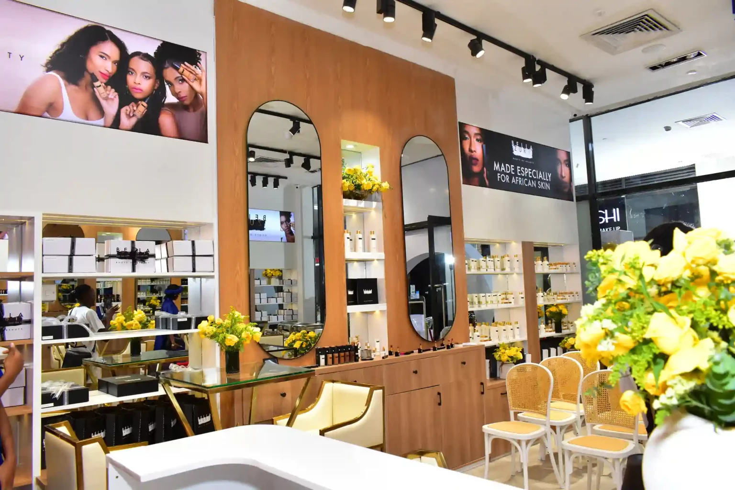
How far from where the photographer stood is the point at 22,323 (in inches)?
122

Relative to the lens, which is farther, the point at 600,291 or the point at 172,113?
the point at 172,113

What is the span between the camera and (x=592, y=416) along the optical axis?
4312 millimetres

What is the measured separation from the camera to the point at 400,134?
5.59 metres

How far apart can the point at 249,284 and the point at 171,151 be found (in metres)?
1.12

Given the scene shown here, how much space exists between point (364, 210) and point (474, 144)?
1837mm

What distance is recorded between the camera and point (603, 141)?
7906 millimetres

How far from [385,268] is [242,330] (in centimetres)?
189

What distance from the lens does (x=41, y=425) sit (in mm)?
3348

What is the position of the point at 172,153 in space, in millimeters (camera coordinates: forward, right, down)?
(3963, -1376, -645)

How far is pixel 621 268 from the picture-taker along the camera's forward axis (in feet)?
3.72

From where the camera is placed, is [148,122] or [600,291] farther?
[148,122]

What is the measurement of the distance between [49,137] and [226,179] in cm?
119

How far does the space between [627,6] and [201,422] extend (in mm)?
5161

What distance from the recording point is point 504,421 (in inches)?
201

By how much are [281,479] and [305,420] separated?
1.74 m

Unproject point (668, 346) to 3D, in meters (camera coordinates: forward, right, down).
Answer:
(1.02, 0.55, 0.18)

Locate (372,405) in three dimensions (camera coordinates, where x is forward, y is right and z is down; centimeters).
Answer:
(374, 3, 107)

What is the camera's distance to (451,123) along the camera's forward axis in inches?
241

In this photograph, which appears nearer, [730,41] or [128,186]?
[128,186]

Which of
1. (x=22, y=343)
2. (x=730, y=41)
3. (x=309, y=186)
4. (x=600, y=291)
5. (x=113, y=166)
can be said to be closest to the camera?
(x=600, y=291)

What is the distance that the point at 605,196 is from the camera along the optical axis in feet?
25.7

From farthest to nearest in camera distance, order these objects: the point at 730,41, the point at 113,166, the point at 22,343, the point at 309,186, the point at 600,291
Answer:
the point at 730,41 → the point at 309,186 → the point at 113,166 → the point at 22,343 → the point at 600,291
